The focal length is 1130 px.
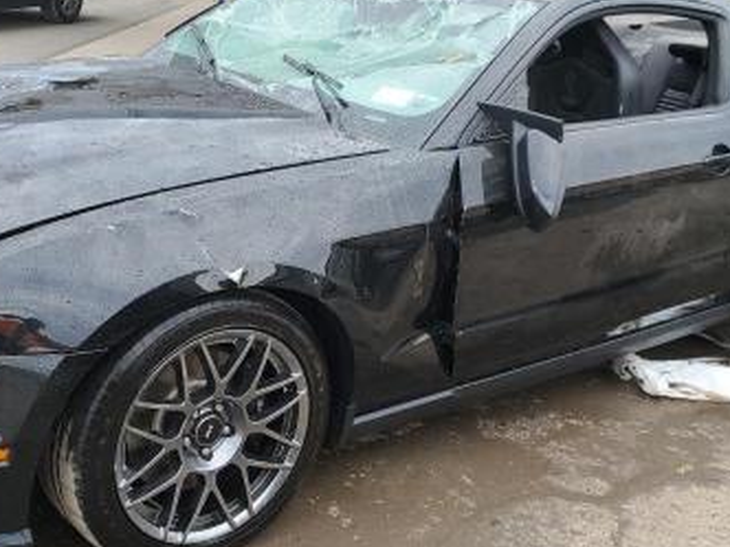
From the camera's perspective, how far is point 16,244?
250cm

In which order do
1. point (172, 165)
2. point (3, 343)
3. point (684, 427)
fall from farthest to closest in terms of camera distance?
point (684, 427) > point (172, 165) > point (3, 343)

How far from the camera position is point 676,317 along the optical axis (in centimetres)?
414

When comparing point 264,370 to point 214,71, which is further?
point 214,71

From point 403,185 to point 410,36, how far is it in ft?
2.53

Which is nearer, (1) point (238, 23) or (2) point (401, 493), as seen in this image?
(2) point (401, 493)

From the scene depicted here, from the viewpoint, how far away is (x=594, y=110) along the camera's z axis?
383 centimetres

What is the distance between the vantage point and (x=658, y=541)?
3.30 metres

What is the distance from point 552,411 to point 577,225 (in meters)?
0.87

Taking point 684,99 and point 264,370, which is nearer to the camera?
point 264,370

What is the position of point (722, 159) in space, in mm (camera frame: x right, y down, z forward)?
(1217, -390, 3923)

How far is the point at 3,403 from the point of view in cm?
243

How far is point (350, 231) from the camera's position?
2944 millimetres

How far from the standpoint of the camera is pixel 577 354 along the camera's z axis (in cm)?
378

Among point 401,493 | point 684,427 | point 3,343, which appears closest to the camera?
point 3,343

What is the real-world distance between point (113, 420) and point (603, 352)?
191cm

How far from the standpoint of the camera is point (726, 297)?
4332 mm

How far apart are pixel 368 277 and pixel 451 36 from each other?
0.98 metres

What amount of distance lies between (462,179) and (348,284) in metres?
0.49

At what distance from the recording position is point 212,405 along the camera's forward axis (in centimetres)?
280

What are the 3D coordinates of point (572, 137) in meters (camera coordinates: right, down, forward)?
(0.63, -0.42, 3.50)

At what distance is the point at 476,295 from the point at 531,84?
722 mm

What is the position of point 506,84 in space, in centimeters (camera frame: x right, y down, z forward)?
(41, -55, 334)
